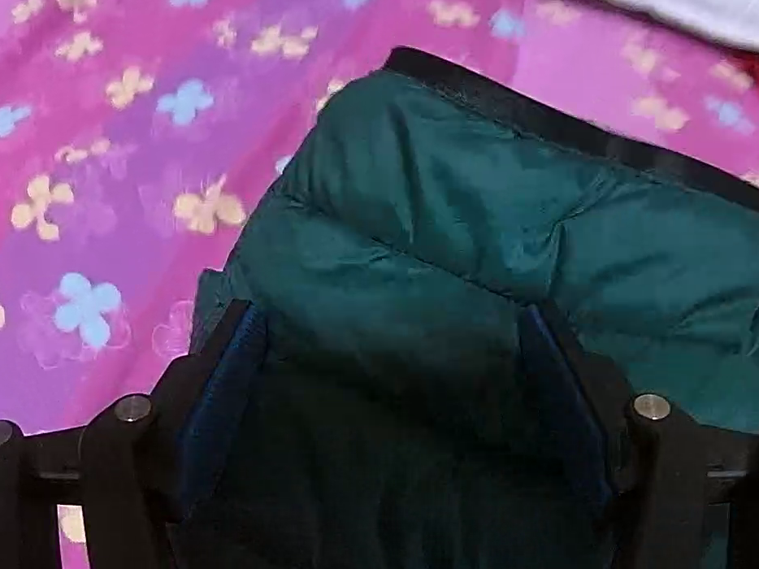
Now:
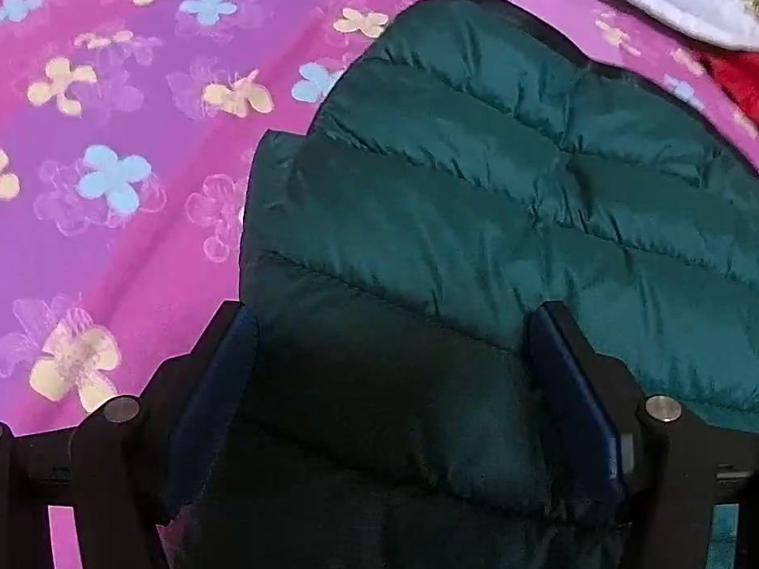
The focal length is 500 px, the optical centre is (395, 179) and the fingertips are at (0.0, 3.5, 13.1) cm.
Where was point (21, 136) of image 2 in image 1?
[6, 264]
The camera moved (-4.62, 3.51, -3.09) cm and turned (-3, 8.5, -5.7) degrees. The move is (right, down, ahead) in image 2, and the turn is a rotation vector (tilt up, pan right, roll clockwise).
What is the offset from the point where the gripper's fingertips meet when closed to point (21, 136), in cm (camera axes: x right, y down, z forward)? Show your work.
Same point in image 1: (6, 264)
Lens distortion: too large to triangulate
Depth by eye: about 20.4 cm
Right of the camera: about -19.2 cm
Down from the camera: about -2.2 cm
From the fingertips = (right, down, depth) - fingertips = (-19.2, -2.2, 20.4) - (0.0, 3.5, 13.1) = (-19.2, -5.7, 7.3) cm
Between the fingers? no
